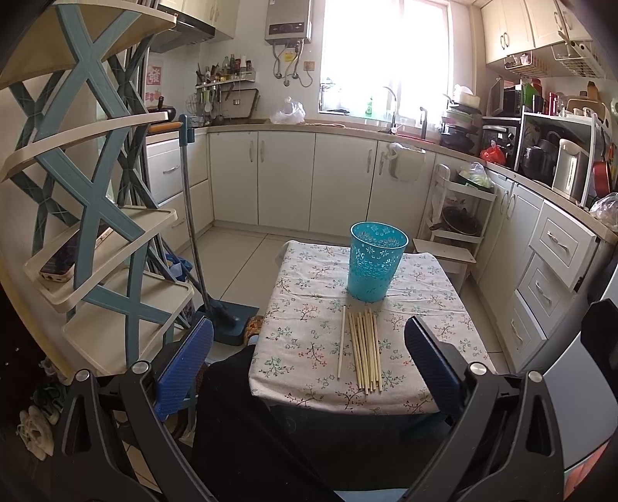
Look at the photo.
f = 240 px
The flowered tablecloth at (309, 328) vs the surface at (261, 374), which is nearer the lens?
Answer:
The surface at (261, 374).
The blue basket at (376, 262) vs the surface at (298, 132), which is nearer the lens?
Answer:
The blue basket at (376, 262).
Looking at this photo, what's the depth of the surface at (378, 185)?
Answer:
138.5 centimetres.
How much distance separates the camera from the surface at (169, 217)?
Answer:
33.5 centimetres.
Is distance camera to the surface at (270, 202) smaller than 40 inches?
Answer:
No.
